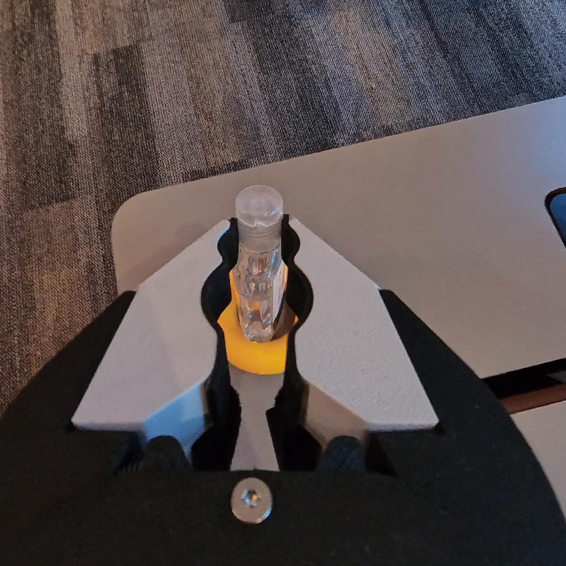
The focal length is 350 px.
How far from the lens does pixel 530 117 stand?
240 millimetres

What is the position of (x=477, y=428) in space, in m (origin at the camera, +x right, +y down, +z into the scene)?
(0.034, 0.025, 0.067)

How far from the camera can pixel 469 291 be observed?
218 millimetres

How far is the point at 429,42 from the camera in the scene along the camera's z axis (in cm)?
108.4

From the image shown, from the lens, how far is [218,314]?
0.106 meters

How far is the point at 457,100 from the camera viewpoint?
1049 mm

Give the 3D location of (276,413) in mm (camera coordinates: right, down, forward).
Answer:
(-5, 70, 202)

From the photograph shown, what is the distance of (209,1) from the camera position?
1.092 metres

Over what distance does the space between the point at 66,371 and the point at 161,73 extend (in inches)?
48.47

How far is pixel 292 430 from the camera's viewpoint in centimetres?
20.1

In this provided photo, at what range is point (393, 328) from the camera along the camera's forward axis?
0.086 m

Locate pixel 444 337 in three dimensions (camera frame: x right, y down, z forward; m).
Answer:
(0.091, 0.029, 0.213)

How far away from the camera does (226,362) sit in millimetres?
79
